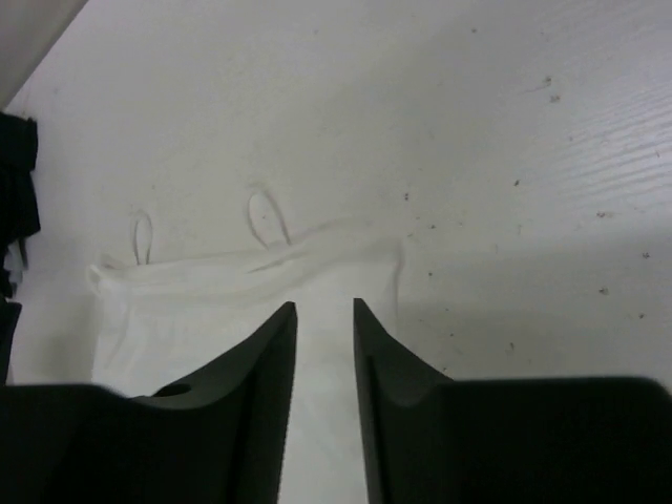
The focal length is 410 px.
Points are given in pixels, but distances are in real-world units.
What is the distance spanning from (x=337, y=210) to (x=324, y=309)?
2.29 inches

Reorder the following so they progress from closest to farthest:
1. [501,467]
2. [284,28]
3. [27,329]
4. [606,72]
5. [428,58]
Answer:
[501,467], [606,72], [428,58], [284,28], [27,329]

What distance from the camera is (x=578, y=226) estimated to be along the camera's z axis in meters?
0.163

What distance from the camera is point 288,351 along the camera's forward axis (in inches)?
4.88

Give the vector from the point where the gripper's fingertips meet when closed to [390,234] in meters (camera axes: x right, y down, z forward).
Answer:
(0.032, -0.030, 0.065)

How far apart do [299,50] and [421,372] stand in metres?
0.216

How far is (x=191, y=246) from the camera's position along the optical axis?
1.041 ft

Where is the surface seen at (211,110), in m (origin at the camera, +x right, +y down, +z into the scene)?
(-0.089, -0.103, 0.291)

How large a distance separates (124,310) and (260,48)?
27.2cm

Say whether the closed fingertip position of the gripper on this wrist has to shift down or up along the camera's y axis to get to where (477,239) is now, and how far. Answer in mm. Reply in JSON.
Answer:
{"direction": "up", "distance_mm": 26}

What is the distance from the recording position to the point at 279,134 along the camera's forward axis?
10.00 inches

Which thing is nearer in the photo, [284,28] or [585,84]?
[585,84]

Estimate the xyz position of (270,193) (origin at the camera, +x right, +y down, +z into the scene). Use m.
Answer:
(-0.043, -0.039, 0.263)

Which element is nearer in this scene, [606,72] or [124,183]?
[606,72]

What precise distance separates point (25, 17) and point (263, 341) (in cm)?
53.8

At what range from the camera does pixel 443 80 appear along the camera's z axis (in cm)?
19.1

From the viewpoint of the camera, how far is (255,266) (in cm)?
27.6

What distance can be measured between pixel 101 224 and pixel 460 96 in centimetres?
36.4

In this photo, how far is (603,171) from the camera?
157 millimetres

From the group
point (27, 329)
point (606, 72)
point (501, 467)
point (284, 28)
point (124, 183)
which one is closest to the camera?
point (501, 467)

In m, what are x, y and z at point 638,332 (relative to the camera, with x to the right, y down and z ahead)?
(0.113, 0.029, 0.154)

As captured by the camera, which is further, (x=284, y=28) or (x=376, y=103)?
(x=284, y=28)

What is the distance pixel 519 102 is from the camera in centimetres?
17.3

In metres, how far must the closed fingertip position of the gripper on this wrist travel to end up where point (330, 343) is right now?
0.099

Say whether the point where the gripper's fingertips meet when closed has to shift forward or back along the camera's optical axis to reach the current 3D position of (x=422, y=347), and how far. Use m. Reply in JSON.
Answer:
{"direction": "forward", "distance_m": 0.058}

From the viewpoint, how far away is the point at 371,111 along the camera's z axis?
215mm

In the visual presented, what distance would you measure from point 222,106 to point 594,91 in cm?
22.3
